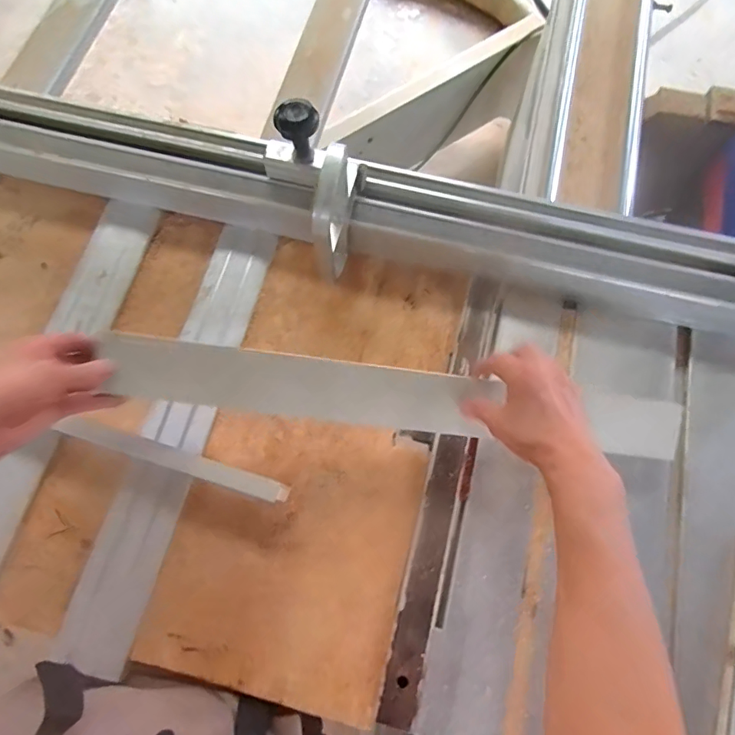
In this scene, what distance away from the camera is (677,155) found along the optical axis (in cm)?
94.3

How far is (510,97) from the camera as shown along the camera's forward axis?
1681mm

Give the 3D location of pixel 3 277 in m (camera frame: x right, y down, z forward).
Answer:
(-0.497, -0.123, 0.665)

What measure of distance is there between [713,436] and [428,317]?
0.371 meters

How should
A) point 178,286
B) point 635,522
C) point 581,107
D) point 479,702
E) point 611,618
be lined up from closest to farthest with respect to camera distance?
point 611,618
point 479,702
point 635,522
point 178,286
point 581,107

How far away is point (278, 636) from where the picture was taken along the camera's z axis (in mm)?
518

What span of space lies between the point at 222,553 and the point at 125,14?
7.154 feet

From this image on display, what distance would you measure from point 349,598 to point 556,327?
1.347 ft

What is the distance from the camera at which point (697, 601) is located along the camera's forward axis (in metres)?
0.522

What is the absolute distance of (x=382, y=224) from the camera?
610 millimetres

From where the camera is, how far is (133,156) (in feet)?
2.077

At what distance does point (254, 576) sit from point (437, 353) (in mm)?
340

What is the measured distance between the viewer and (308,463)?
0.581 metres

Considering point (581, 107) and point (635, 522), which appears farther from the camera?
point (581, 107)

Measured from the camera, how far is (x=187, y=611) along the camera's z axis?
0.527m

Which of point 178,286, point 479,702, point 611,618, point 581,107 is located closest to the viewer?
point 611,618

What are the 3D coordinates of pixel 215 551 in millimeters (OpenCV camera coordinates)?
(-170, 205, 545)

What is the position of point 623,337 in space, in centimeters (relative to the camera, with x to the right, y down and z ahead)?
(32.2, -3.7, 61.4)

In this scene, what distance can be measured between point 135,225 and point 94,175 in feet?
0.298

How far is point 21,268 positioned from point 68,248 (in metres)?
0.069

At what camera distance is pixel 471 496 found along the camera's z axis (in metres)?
0.561

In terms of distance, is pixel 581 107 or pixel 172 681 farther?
pixel 581 107
